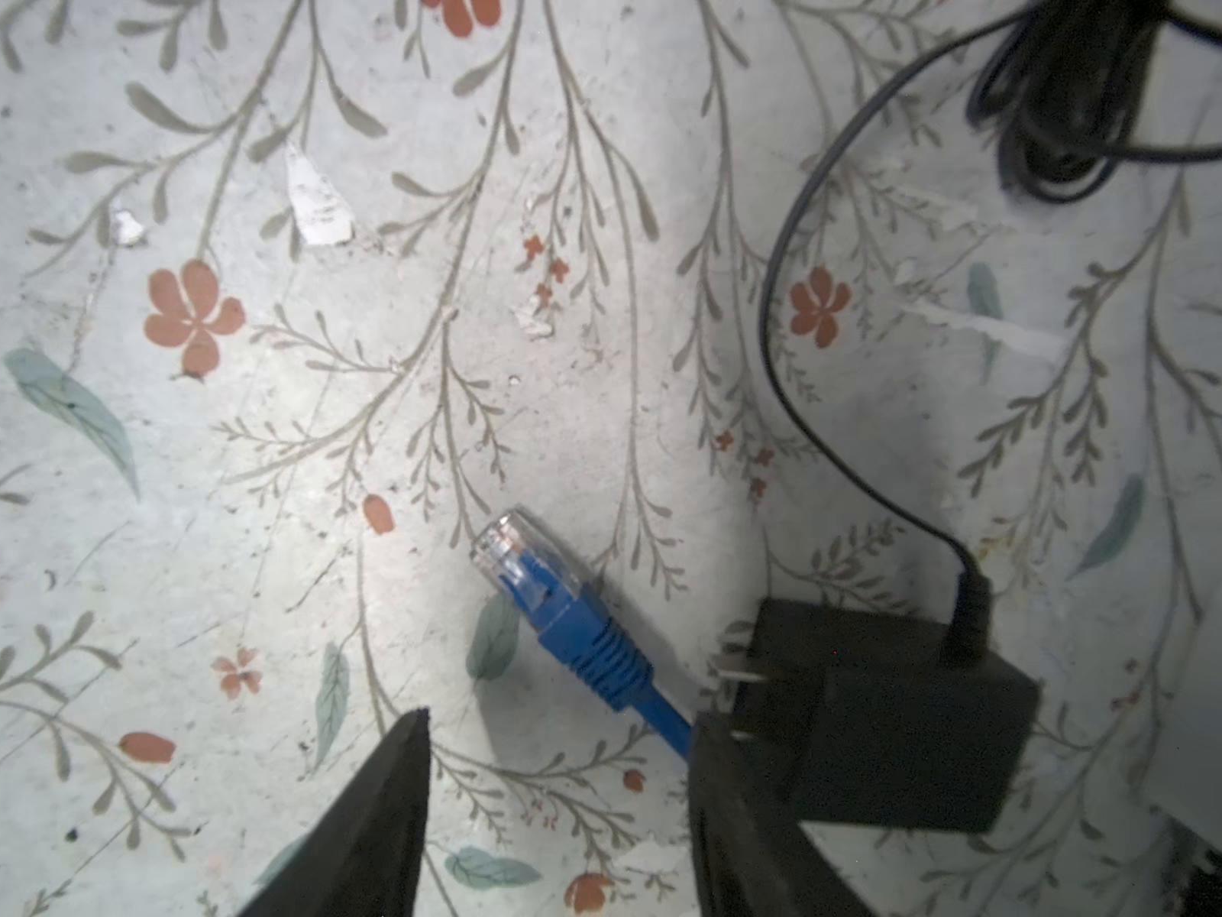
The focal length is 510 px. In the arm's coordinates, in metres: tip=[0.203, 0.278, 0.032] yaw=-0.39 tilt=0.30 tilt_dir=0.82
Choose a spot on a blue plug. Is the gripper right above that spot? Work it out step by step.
Blue plug: pixel (513, 552)
Going straight down, the gripper lands at: (544, 663)
Offset right in the image ≈ -0.007 m
Offset up in the image ≈ 0.026 m
Image right, in the arm's axes = (cos(yaw), sin(yaw)) = (cos(-0.39), sin(-0.39)) = (0.925, -0.380)
Image up, in the arm's axes = (-sin(yaw), cos(yaw)) = (0.380, 0.925)
Move = offset right × image right + offset up × image up = -0.007 × (0.925, -0.380) + 0.026 × (0.380, 0.925) = (0.003, 0.027) m
New position = tip + move = (0.203, 0.278) + (0.003, 0.027) = (0.206, 0.305) m
Length of the move = √(0.003² + 0.027²) = 0.027 m
Lined up (within 0.02 m)? 0.027 ≥ 0.02, so no
